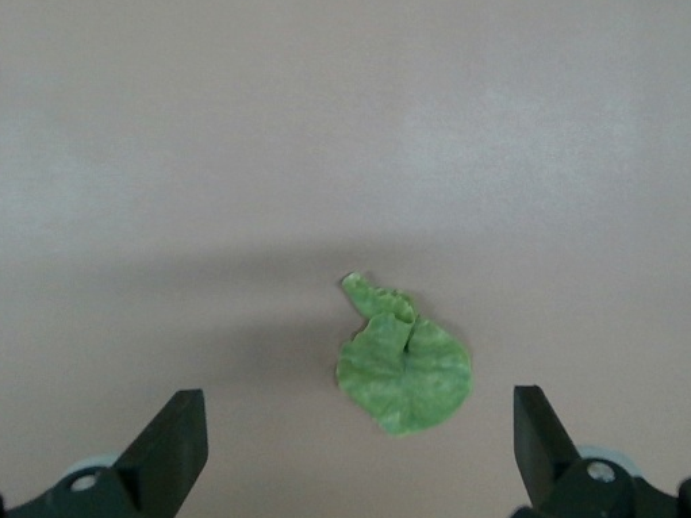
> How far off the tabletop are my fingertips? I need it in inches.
11.2
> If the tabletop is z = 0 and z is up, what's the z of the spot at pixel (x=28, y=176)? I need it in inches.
0.0
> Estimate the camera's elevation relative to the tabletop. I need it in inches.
17.6
